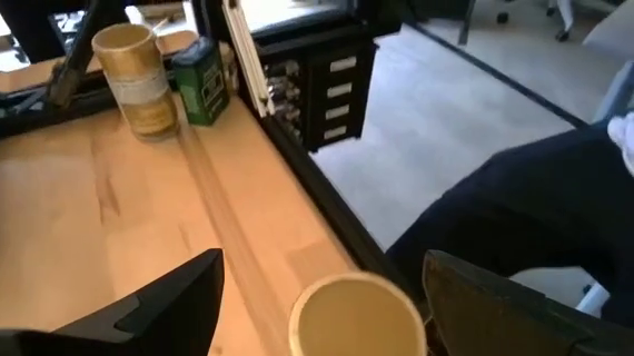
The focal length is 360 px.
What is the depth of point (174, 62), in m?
0.37
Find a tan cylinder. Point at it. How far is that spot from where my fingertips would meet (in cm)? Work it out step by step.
Where the fingertips would meet: pixel (314, 267), depth ≈ 11.0 cm
Tan cylinder: pixel (126, 50), depth ≈ 33.9 cm
Ahead = object depth − fingertip depth = 33.9 − 11.0 = 22.9 cm
Right of the fingertips ≈ -15.7 cm
Down from the fingertips ≈ -16.5 cm
Total distance = √(ahead² + right² + down²) = √(22.9² + (-15.7)² + (-16.5)²) = 32.3 cm
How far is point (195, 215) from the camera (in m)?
0.34
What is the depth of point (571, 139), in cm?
61.0
